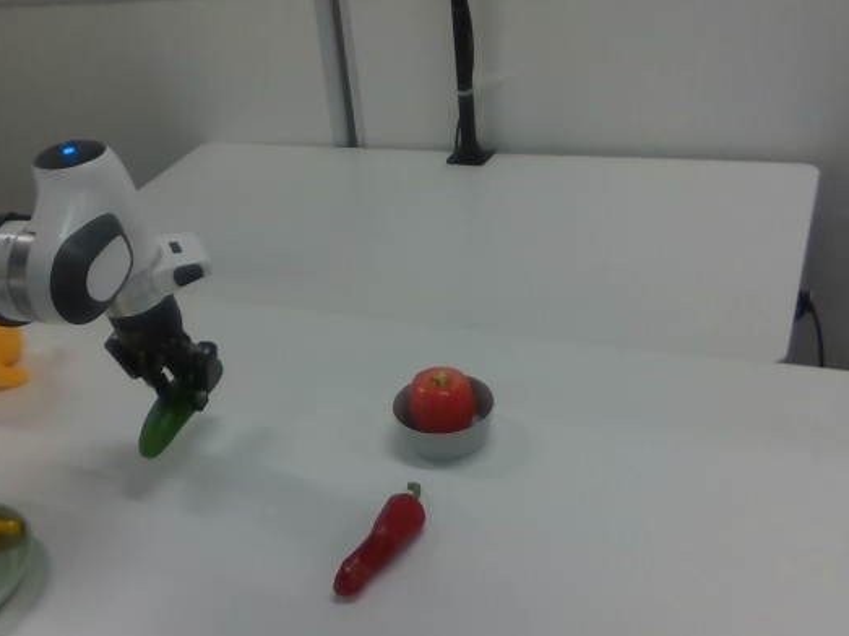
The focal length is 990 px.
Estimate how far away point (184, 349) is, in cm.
108.4
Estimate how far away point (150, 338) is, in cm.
105.5
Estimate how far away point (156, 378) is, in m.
1.159
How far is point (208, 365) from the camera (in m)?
1.091
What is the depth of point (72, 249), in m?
0.887
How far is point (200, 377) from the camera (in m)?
1.105
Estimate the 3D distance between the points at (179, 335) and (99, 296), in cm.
17.5
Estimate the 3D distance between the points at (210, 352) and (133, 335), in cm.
8.7
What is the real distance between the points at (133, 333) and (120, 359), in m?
0.102
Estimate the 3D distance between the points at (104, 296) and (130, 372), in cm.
24.8
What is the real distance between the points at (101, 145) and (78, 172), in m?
0.047
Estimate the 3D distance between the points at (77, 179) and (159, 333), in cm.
20.9
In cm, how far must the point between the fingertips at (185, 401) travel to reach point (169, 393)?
2.4
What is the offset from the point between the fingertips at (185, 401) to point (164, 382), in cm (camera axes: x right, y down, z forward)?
-2.4, -2.3, -0.5
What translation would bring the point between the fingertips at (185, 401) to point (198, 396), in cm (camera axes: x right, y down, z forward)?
2.0, -0.7, -3.3
